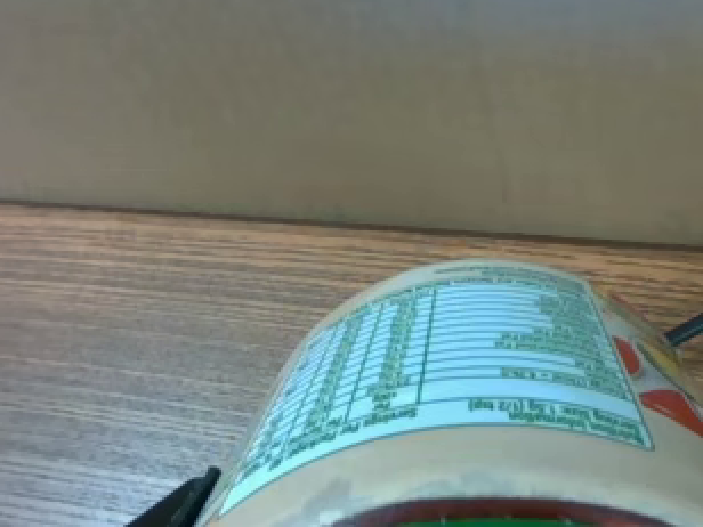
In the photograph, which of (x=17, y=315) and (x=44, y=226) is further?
(x=44, y=226)

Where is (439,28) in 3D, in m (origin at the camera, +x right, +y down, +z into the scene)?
(0.022, -0.057, 0.178)

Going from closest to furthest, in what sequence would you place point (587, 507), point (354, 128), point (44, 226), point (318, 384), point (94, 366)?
1. point (587, 507)
2. point (318, 384)
3. point (354, 128)
4. point (94, 366)
5. point (44, 226)

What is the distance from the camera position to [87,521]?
250 millimetres

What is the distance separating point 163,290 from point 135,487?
0.071m

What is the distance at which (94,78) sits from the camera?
24.2 centimetres

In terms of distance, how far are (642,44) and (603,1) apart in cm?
1.5

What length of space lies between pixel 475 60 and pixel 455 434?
0.136 m

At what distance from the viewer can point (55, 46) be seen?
233 millimetres

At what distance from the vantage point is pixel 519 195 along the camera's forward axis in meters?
0.230

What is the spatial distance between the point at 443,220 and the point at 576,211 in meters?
0.047

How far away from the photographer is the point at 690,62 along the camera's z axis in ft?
0.528

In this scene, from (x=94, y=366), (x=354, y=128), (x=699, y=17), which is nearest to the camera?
(x=699, y=17)

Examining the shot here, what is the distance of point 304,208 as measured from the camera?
0.275 meters

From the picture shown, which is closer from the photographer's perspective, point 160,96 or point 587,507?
point 587,507

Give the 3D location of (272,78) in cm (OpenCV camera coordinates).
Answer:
(-2.1, -5.2, 21.5)

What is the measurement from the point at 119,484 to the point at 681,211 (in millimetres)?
196

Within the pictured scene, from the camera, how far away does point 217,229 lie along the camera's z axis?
29.4 cm

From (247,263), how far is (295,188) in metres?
0.035

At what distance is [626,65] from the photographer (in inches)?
6.62

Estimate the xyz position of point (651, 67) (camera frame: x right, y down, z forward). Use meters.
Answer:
(0.072, -0.047, 0.166)

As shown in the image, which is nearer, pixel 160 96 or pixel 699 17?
pixel 699 17

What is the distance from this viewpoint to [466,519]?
57 mm
